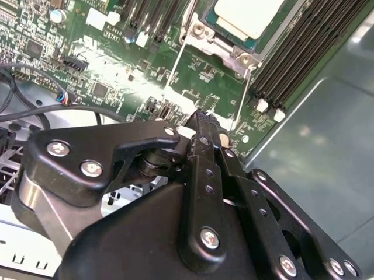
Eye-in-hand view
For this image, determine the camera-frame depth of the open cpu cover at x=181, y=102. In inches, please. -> 8.5 in
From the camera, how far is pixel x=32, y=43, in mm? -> 183 mm
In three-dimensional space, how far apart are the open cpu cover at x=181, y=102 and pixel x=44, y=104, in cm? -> 13.3 cm
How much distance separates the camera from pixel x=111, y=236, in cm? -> 5.6 cm
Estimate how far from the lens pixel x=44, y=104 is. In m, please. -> 0.223 m
